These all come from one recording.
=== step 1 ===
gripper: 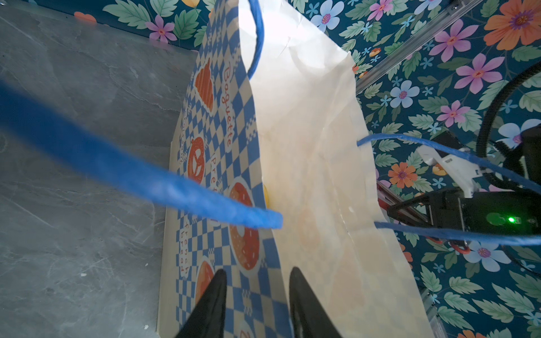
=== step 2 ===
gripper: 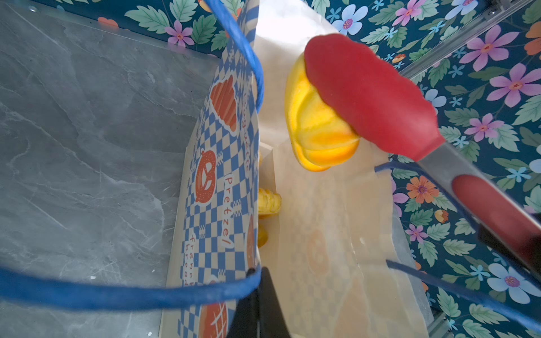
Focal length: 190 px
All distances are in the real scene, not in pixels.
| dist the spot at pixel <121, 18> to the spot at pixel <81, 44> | 0.093 metres |
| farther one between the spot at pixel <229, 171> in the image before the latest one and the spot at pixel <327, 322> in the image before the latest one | the spot at pixel <229, 171> in the image before the latest one |
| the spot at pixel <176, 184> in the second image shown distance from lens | 0.332 metres |
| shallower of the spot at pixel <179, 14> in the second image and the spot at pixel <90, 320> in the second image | the spot at pixel <90, 320> in the second image |
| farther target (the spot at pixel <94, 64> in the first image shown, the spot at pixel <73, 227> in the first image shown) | the spot at pixel <94, 64> in the first image shown |
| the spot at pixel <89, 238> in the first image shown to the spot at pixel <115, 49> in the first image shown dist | 0.330 metres |
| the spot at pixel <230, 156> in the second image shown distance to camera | 0.144 metres |
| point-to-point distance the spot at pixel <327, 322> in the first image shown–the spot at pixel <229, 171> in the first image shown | 0.079 metres |
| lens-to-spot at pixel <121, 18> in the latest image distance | 0.372 metres |
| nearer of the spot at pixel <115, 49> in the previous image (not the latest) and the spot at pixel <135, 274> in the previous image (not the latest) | the spot at pixel <135, 274> in the previous image (not the latest) |
